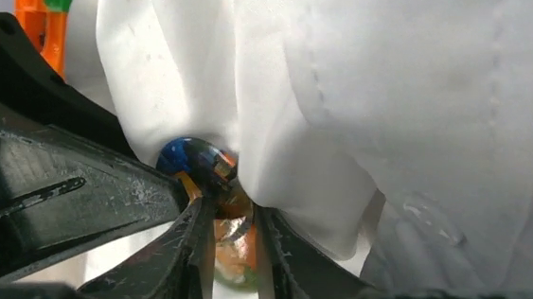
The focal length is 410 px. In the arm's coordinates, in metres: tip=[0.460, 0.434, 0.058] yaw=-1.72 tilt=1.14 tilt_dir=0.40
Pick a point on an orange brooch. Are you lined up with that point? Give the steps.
Orange brooch: pixel (235, 244)
Spot straight below the gripper: (232, 203)
Gap right in the picture ≈ 0.002 m
Gap up in the picture ≈ -0.015 m
Picture right, in the arm's axes = (cos(yaw), sin(yaw)) = (cos(-1.72), sin(-1.72)) = (-0.149, -0.989)
Picture up, in the arm's axes = (-sin(yaw), cos(yaw)) = (0.989, -0.149)
Move = gap right · picture right + gap up · picture up = 0.002 · (-0.149, -0.989) + (-0.015) · (0.989, -0.149) = (-0.015, 0.000) m
New position = tip + move = (0.460, 0.434) + (-0.015, 0.000) = (0.445, 0.434) m
Distance to move = √((-0.015)² + 0.000²) = 0.015 m
Lined up (within 0.02 m)? 0.015 < 0.02, so yes
